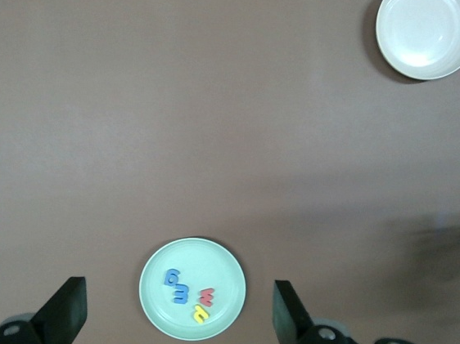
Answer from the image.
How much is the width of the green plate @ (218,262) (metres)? That'd be about 0.202m.
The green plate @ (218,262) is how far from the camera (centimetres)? Roughly 61.4cm from the viewpoint.
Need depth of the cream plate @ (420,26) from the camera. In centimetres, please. About 60.3cm from the camera.
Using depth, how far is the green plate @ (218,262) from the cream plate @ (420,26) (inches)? Roughly 23.5in in a straight line.
